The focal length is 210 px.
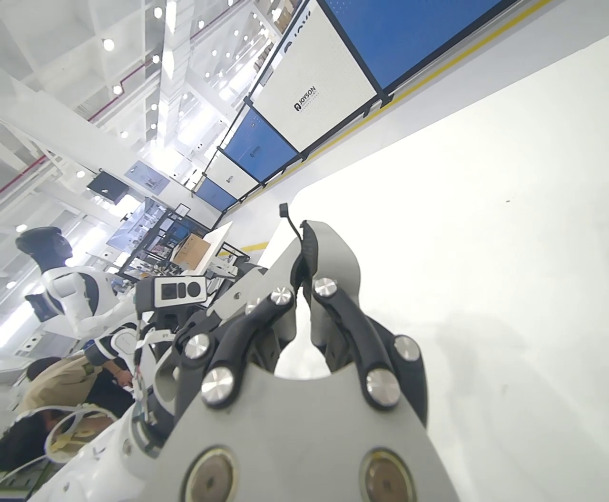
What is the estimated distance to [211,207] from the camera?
15.678ft

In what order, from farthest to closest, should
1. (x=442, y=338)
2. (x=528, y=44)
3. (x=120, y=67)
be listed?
(x=120, y=67)
(x=528, y=44)
(x=442, y=338)

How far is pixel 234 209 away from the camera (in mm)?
4804

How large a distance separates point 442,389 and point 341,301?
17.9 cm

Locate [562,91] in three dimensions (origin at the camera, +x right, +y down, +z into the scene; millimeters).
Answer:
(290, -171, 252)

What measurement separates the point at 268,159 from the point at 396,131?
2124mm

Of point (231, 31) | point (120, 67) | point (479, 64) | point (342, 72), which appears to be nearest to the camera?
point (479, 64)

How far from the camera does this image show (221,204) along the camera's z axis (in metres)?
4.82

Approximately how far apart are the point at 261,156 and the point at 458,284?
3499 mm

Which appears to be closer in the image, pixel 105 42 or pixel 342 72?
pixel 342 72

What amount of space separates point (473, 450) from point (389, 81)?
251.5 cm

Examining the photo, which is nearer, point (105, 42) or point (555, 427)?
point (555, 427)

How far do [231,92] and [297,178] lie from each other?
334.2cm

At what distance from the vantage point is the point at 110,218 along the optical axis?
387.6cm

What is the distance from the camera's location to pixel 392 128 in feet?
6.13

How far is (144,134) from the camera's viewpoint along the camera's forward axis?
4.48m

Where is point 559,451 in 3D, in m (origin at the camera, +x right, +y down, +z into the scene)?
(0.148, 0.134, 0.128)

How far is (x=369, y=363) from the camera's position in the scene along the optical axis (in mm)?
63

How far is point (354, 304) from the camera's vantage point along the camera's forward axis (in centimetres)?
8.4

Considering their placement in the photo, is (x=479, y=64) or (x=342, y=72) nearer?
(x=479, y=64)

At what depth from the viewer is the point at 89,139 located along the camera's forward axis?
10.803ft

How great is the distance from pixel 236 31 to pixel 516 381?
20.238 feet

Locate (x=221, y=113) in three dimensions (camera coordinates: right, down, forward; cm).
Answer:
(-222.9, -273.9, 475.8)
